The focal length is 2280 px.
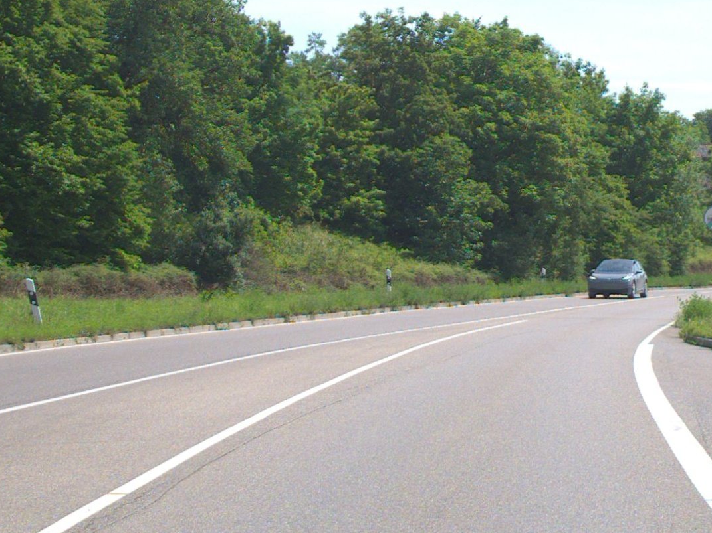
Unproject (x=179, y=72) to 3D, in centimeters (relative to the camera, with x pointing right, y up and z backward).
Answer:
(-508, 557, -6610)

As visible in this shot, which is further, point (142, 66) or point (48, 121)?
point (142, 66)

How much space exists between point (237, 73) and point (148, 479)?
5564 cm

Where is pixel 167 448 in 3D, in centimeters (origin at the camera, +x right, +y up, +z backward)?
(-150, -144, -1825)

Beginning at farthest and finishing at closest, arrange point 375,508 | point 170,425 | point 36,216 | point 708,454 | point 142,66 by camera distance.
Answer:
point 142,66 > point 36,216 > point 170,425 > point 708,454 > point 375,508

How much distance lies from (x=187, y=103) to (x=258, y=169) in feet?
14.7

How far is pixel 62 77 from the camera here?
61768 millimetres

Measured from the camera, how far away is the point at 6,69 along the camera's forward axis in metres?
59.1

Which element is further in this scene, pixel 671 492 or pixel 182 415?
pixel 182 415

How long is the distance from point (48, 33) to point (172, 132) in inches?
332

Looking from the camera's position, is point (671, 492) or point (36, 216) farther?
point (36, 216)

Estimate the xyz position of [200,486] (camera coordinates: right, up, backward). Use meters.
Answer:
(-1.04, -1.47, -15.30)

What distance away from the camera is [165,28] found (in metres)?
66.7

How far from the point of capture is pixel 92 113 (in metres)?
60.9

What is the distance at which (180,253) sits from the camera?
70.5 metres

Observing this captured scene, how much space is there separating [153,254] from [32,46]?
9.47m

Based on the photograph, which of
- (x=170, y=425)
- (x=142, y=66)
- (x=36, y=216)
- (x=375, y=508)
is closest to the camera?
(x=375, y=508)

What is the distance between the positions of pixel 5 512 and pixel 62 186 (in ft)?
153

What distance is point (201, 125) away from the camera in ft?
231

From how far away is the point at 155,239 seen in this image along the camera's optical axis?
65917 mm

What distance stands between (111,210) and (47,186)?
156 inches

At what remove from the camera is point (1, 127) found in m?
56.4

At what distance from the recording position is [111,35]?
6272 cm
